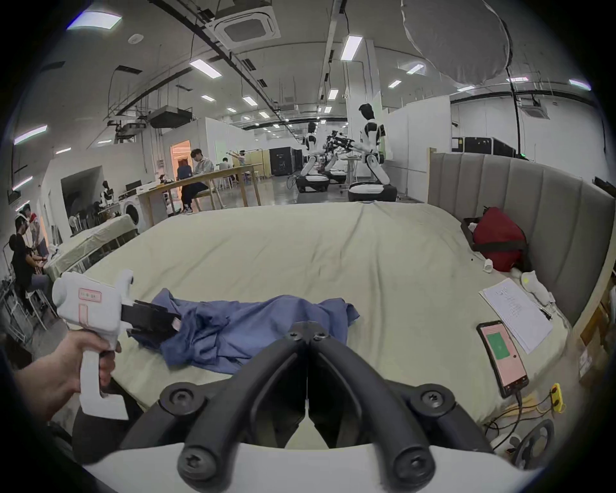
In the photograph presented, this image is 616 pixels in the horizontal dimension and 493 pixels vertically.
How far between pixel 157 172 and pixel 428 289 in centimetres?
866.2

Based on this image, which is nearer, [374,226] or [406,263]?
[406,263]

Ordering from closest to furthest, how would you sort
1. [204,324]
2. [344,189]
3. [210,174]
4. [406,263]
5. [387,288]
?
[204,324]
[387,288]
[406,263]
[210,174]
[344,189]

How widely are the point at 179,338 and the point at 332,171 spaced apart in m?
5.036

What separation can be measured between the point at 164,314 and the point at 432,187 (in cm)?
132.1

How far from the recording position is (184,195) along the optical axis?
8.388ft

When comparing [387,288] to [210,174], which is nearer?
[387,288]

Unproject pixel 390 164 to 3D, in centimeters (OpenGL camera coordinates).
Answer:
(169.6, 169.9, -327.0)

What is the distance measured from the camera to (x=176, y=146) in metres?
5.468

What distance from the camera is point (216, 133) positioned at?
5.798m

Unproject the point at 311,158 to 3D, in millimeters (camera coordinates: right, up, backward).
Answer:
(63, 1851, -3513)

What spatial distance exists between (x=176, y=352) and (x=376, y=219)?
0.825 metres

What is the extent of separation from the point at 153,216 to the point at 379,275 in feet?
10.071

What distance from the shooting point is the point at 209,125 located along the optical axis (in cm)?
527.0

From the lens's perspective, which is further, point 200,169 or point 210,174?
point 200,169

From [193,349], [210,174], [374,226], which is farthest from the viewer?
[210,174]

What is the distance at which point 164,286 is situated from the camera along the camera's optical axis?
1.352 ft

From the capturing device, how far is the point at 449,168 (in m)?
0.723

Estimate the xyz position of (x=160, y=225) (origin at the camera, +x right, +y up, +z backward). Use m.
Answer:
(-1.093, 0.159, -1.062)

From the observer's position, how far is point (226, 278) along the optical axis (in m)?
0.442

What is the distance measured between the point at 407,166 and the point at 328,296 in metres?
3.296

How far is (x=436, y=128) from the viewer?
180.4 centimetres

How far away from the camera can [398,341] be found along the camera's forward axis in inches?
9.95
